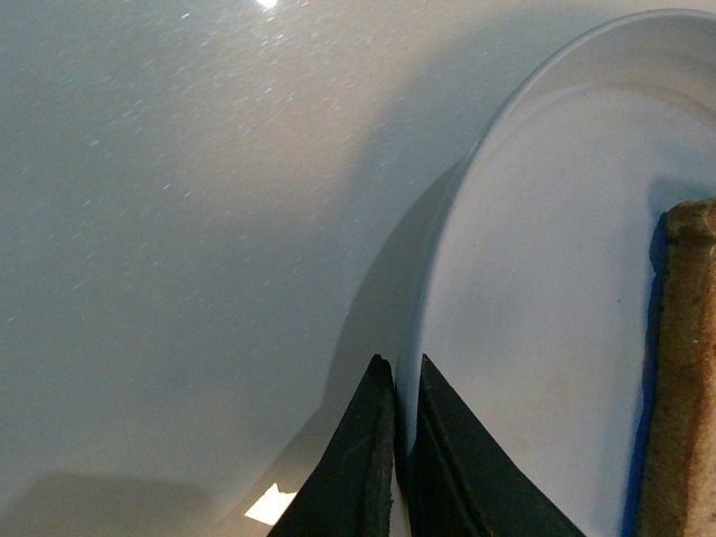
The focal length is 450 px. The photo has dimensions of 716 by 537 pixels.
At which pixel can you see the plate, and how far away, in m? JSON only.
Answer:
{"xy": [537, 257], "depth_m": 0.120}

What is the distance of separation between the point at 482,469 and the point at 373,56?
0.322ft

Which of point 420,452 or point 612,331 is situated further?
point 612,331

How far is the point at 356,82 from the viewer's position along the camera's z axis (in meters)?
0.112

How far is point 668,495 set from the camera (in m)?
0.125

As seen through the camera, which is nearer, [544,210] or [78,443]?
[78,443]

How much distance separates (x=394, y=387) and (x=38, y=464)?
0.239 ft

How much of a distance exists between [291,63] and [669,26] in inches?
3.74

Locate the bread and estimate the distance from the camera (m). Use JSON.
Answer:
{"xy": [682, 382], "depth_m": 0.126}

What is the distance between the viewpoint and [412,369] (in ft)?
0.292

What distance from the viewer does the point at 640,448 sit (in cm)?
13.5

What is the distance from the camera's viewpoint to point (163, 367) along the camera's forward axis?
9.7 centimetres

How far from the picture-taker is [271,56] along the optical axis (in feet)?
0.342

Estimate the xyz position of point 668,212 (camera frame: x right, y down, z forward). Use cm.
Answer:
(10.0, -2.0, 14.2)

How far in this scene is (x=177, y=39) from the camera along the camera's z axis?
0.096m

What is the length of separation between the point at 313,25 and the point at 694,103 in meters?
0.120

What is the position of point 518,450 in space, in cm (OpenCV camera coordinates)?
(4.2, 4.5, 11.4)

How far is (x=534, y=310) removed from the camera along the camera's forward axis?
0.119 metres

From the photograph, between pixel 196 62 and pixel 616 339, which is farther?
pixel 616 339
